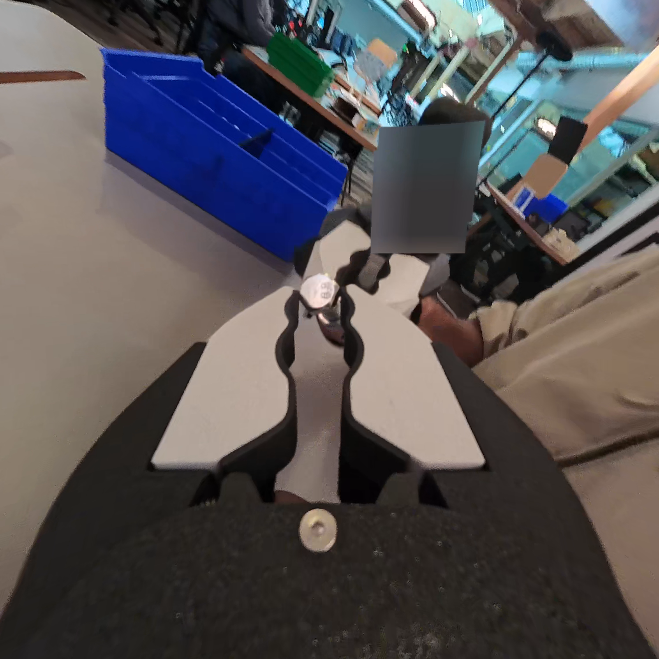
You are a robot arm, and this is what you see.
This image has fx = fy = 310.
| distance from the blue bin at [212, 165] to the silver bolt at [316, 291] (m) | 0.308 |
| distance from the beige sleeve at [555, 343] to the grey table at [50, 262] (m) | 0.473 |
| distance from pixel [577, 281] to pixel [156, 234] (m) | 0.480 |
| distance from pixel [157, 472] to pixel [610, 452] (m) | 0.331 |
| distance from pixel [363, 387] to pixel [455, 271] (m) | 3.378 |
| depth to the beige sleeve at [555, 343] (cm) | 33.3 |
